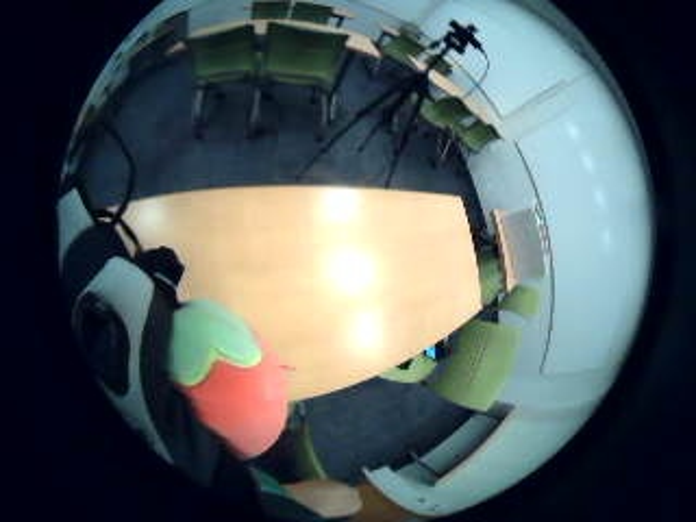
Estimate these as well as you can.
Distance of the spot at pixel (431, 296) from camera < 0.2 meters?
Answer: No
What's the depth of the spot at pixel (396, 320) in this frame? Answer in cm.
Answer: 37.9 centimeters
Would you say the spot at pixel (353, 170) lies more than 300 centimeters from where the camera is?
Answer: No
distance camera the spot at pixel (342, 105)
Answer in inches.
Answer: 54.9 inches
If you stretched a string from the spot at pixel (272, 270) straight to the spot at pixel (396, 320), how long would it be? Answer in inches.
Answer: 12.1 inches
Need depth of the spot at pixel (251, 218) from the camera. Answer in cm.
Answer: 29.1 centimeters
